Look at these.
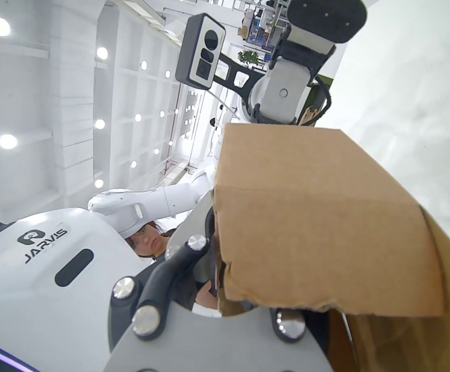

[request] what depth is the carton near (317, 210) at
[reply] Depth: 70 millimeters.
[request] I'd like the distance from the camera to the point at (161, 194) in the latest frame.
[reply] That's 514 millimeters.
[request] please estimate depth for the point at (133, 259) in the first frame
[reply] Roughly 369 millimeters from the viewpoint.
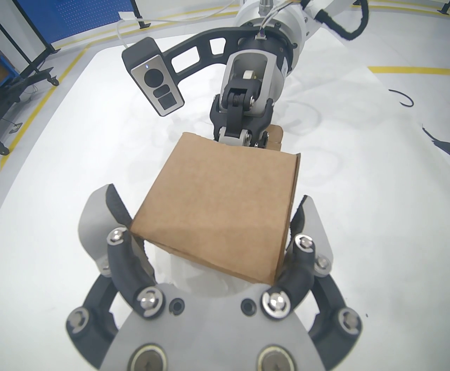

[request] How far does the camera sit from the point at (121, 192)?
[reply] Somewhere near 199 millimeters.
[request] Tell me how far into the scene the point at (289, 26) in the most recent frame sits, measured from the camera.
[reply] Its depth is about 141 millimeters.
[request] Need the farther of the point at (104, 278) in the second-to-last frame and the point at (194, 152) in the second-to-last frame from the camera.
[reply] The point at (194, 152) in the second-to-last frame is farther.
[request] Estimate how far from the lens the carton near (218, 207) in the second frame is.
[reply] The camera is 92 millimeters from the carton near (218, 207) in the second frame.
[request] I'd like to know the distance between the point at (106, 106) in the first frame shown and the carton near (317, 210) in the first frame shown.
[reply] They're about 5641 millimeters apart.
